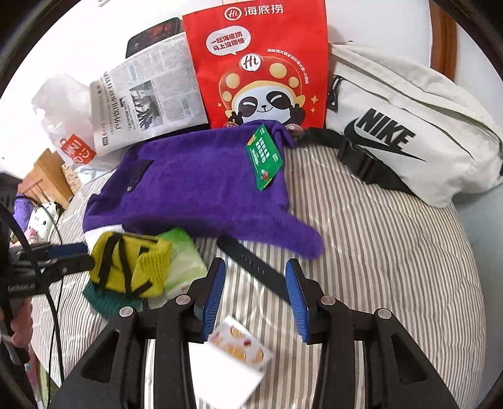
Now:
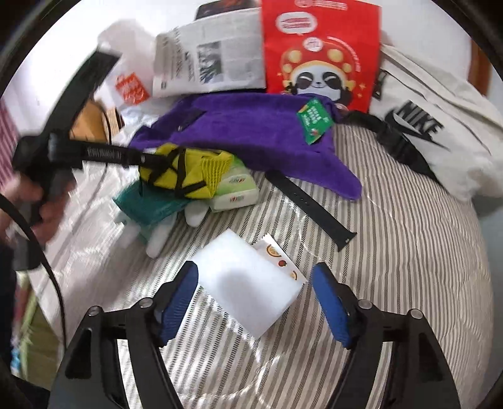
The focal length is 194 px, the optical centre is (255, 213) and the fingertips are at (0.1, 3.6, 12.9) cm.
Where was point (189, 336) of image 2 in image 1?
out of view
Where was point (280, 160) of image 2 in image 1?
[229, 227]
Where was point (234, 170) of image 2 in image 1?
[179, 256]
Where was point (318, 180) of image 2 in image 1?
[273, 241]
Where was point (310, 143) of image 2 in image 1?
[261, 189]
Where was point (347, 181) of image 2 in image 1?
[305, 240]
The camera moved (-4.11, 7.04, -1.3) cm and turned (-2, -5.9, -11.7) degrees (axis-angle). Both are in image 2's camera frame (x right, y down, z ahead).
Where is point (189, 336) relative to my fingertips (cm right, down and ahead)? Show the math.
Same point in image 1: out of view, so can't triangulate
Depth by eye ≈ 13.9 cm
Right of the camera ≈ -5.8 cm
Down from the camera ≈ 10.8 cm
Offset = (right, down, depth) - fingertips = (-5.8, 10.8, 13.9) - (0.1, 3.6, 12.9) = (-5.9, 7.2, 1.0) cm
Between the fingers? no
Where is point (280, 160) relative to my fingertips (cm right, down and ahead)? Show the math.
Same point in image 1: (229, 227)
Lens distortion: small
With the camera's turn undone = (229, 227) rotated by (2, 5.9, 11.7) degrees = (247, 217)
Shift in y = 217 - 160 = 57 px
Pixels from centre = 217 - 213 = 4 px
Depth = (focal length * move down - pixels from centre * move ahead) / shift = (194 * 7.04 - 4 * (-1.3)) / 57 = (1365.76 - (-5.2)) / 57 = 1370.96 / 57 = 24.1 cm
Right of the camera ≈ 3.3 cm
Down from the camera ≈ -6.9 cm
Offset = (right, down, depth) - fingertips = (3.3, -6.9, 24.1) - (0.1, 3.6, 12.9) = (3.2, -10.5, 11.2) cm
Between the fingers? no
